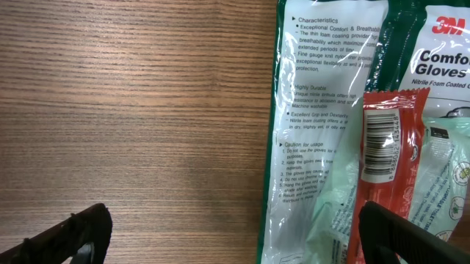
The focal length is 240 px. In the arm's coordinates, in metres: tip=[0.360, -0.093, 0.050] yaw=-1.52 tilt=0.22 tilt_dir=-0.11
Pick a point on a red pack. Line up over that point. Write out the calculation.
Red pack: pixel (392, 125)
Where the gripper would land: (231, 162)
Gap right in the image ≈ 0.066 m
Gap up in the image ≈ 0.036 m
Image right, in the arm's axes = (cos(yaw), sin(yaw)) = (cos(-1.52), sin(-1.52)) = (0.051, -0.999)
Image up, in the arm's axes = (-sin(yaw), cos(yaw)) = (0.999, 0.051)
Move = gap right * image right + gap up * image up = 0.066 * (0.051, -0.999) + 0.036 * (0.999, 0.051) = (0.039, -0.064) m
New position = tip + move = (0.360, -0.093) + (0.039, -0.064) = (0.399, -0.157) m
Length of the move = sqrt(0.039^2 + (-0.064)^2) = 0.075 m
Lined up before moving (within 0.02 m)? 0.075 >= 0.02, so no
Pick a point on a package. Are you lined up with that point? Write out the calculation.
Package: pixel (327, 37)
Where the gripper would land: (231, 162)
Gap right in the image ≈ 0.049 m
Gap up in the image ≈ 0.075 m
Image right, in the arm's axes = (cos(yaw), sin(yaw)) = (cos(-1.52), sin(-1.52)) = (0.051, -0.999)
Image up, in the arm's axes = (-sin(yaw), cos(yaw)) = (0.999, 0.051)
Move = gap right * image right + gap up * image up = 0.049 * (0.051, -0.999) + 0.075 * (0.999, 0.051) = (0.077, -0.045) m
New position = tip + move = (0.360, -0.093) + (0.077, -0.045) = (0.437, -0.138) m
Length of the move = sqrt(0.077^2 + (-0.045)^2) = 0.089 m
Lined up (within 0.02 m)? 0.089 >= 0.02, so no
